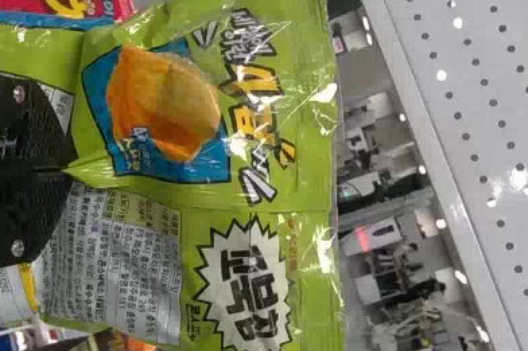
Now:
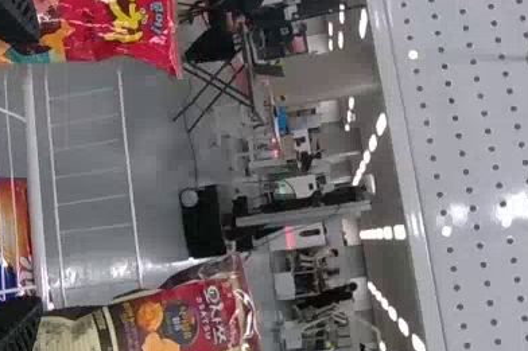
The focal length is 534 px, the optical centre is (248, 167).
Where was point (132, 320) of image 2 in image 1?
[122, 347]
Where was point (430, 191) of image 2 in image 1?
[453, 135]
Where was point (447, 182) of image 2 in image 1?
[472, 120]
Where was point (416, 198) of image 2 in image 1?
[438, 146]
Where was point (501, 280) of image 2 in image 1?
out of view
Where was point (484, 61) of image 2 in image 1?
out of view
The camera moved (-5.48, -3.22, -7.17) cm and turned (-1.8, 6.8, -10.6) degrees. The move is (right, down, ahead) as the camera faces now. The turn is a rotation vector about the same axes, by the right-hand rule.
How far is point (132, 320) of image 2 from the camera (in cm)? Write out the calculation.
Match in image 1: (122, 347)
Lens distortion: small
Without the rotation = (122, 347) rotated by (1.8, -6.8, 10.6) degrees = (24, 302)
Disparity in x = 24 - 132 = -108 px
Pixels from centre = 24 - 248 = -224 px
Depth = (focal length × move right - pixels from centre × move ahead) / disparity = (534 × (-5.48) - (-224) × (-7.17)) / (-108) = (-2926.32 - 1606.08) / (-108) = -4532.4 / (-108) = 42.0 cm
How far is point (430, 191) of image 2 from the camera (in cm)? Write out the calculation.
Match in image 1: (453, 135)
Lens distortion: small
Without the rotation = (453, 135) rotated by (1.8, -6.8, 10.6) degrees = (387, 151)
Disparity in x = 387 - 430 = -43 px
Pixels from centre = 387 - 248 = 139 px
Depth = (focal length × move right - pixels from centre × move ahead) / disparity = (534 × (-5.48) - 139 × (-7.17)) / (-43) = (-2926.32 - (-996.63)) / (-43) = -1929.69 / (-43) = 44.9 cm
